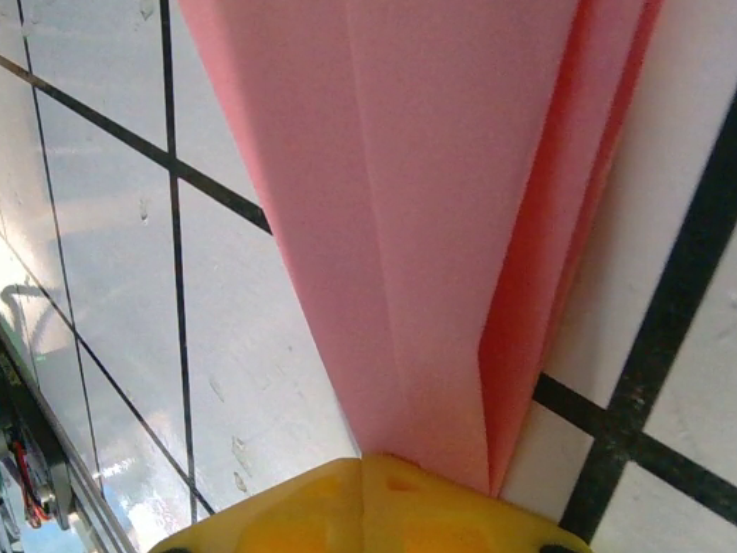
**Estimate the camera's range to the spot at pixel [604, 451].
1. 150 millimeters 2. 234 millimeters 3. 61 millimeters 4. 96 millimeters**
3

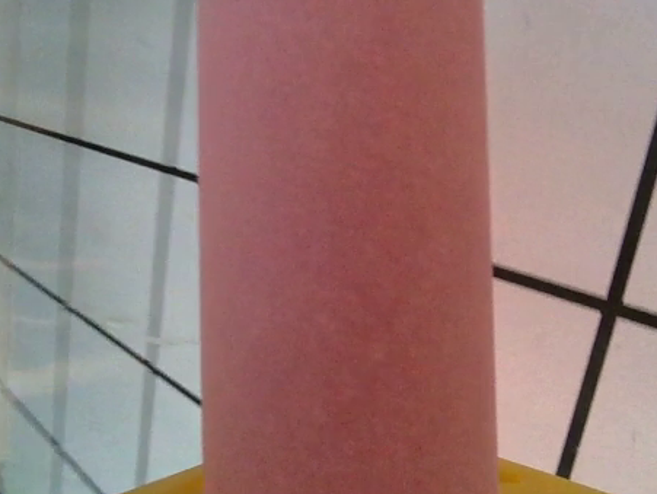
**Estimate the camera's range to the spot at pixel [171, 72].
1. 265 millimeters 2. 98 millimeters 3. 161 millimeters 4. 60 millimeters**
1

